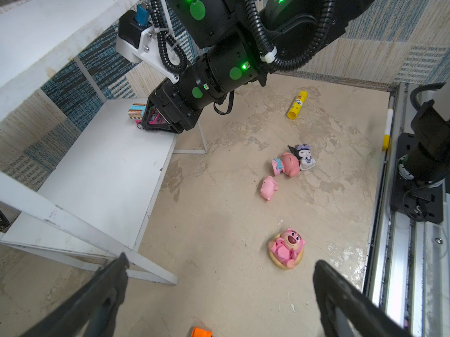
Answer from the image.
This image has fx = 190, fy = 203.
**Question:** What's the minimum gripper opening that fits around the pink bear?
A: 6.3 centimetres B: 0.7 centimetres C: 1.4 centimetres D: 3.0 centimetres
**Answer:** A

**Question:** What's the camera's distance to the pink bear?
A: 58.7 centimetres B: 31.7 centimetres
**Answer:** B

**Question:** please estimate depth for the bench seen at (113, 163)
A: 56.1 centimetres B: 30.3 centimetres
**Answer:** B

